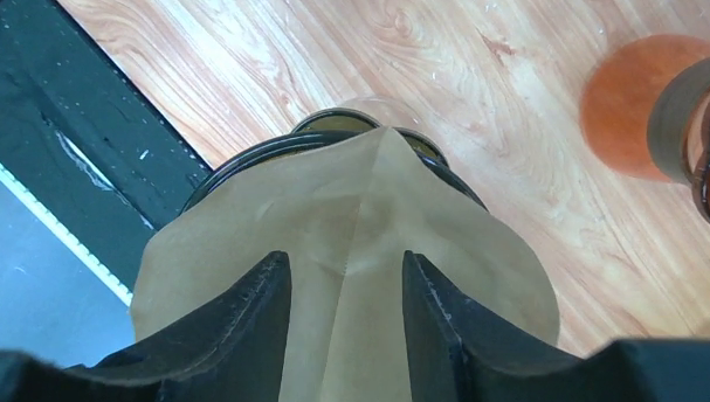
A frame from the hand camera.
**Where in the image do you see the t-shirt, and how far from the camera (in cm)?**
I can't spot any t-shirt.

**More than 54 cm between the camera and pixel (92, 7)?**
No

